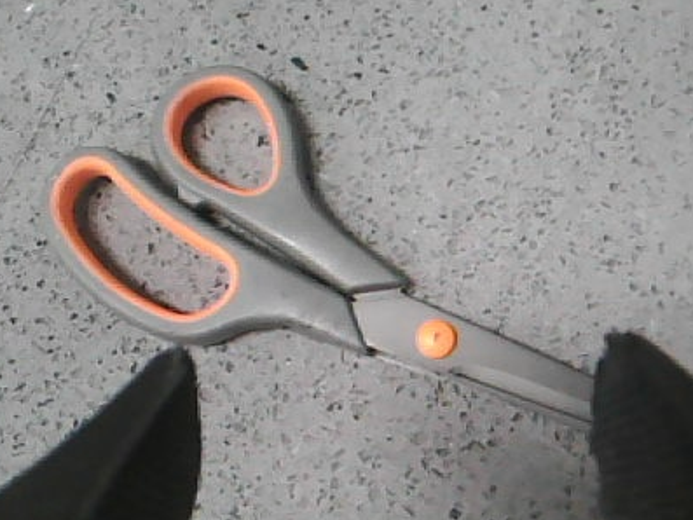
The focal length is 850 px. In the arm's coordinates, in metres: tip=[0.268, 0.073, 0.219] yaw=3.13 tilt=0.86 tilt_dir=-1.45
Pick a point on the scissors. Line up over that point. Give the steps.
Scissors: at (309, 280)
Going straight down, the gripper lands at: (474, 505)
Offset right in the picture ~ -0.039 m
Offset up in the picture ~ 0.057 m
Picture right, in the arm's axes = (cos(yaw), sin(yaw)) = (cos(3.13), sin(3.13)) = (-1.000, 0.012)
Picture up, in the arm's axes = (-sin(yaw), cos(yaw)) = (-0.012, -1.000)
Move = offset right * picture right + offset up * picture up = -0.039 * (-1.000, 0.012) + 0.057 * (-0.012, -1.000) = (0.038, -0.057) m
Goal = tip + move = (0.268, 0.073) + (0.038, -0.057) = (0.306, 0.016) m
Distance to move = sqrt(0.038**2 + (-0.057)**2) = 0.069 m
Lined up before moving (within 0.02 m)? 0.069 >= 0.02, so no
